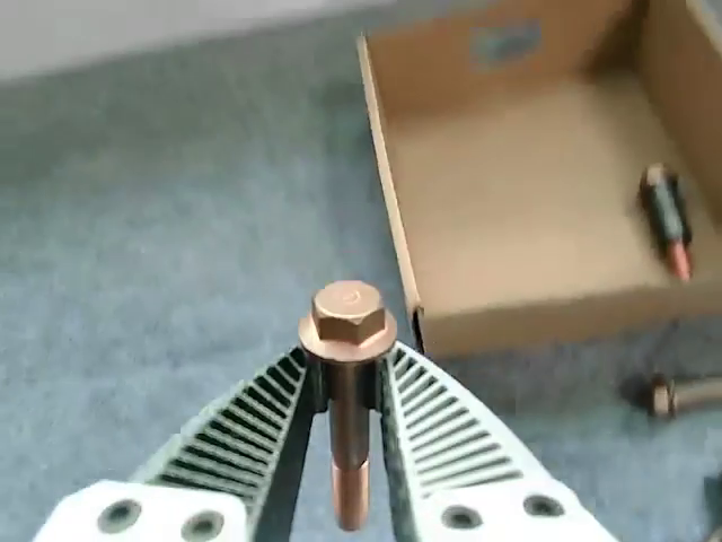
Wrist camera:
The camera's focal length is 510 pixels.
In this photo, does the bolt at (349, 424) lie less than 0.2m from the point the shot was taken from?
yes
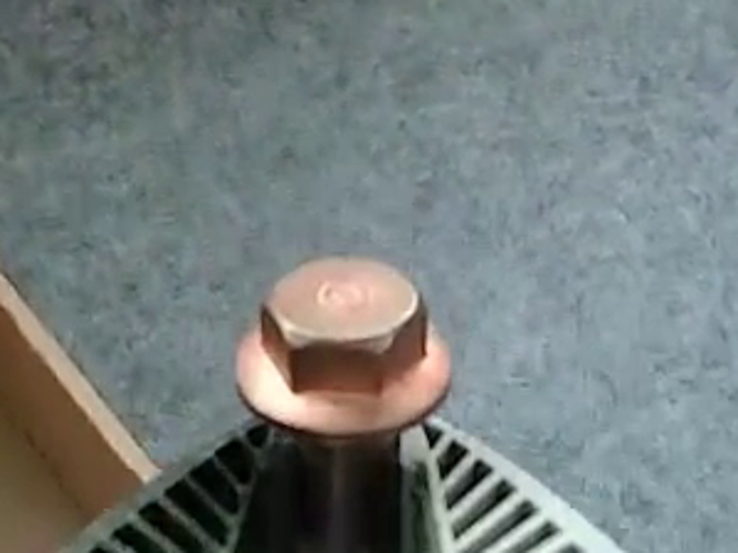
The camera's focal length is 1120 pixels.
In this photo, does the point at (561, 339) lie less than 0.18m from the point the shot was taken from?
no
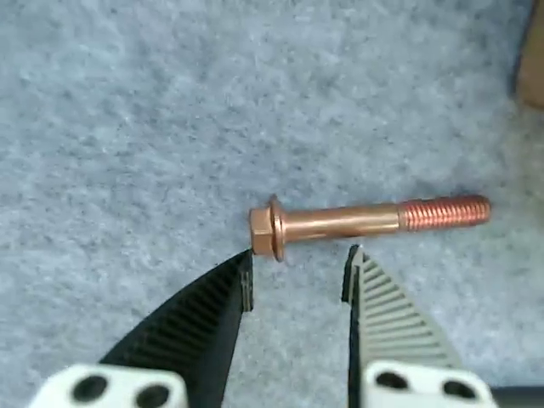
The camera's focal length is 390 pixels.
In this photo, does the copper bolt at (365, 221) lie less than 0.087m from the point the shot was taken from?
no
